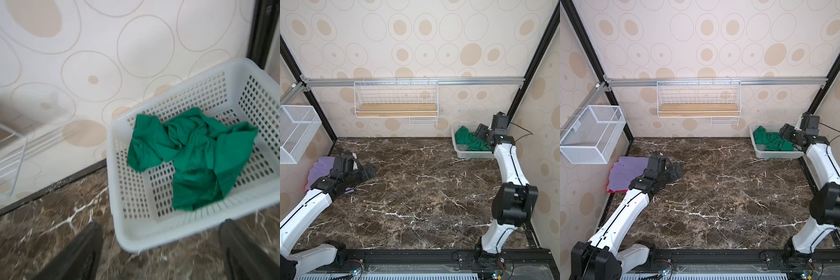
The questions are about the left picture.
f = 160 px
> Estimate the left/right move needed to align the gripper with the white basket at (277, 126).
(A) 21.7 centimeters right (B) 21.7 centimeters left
A
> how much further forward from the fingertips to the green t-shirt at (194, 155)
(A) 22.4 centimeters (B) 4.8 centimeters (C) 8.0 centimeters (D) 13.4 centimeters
A
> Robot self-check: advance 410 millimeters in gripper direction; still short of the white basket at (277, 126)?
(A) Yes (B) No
B
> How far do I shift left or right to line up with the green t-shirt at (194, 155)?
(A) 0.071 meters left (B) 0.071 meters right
B
